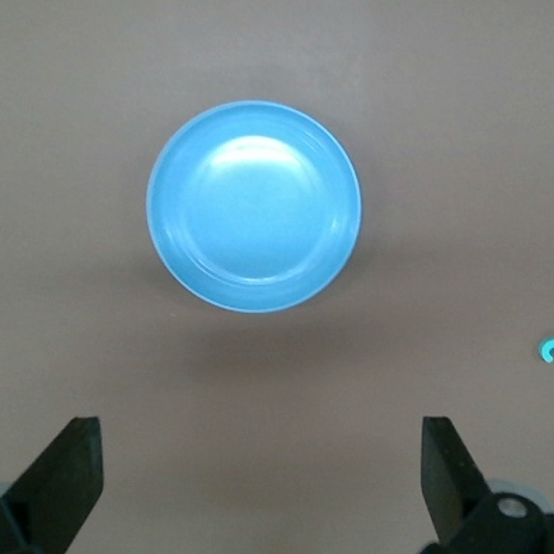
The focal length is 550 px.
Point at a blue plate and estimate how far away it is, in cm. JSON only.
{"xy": [254, 204], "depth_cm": 52.3}
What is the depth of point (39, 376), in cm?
54.1
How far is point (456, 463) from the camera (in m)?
0.12
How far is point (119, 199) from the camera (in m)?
0.52
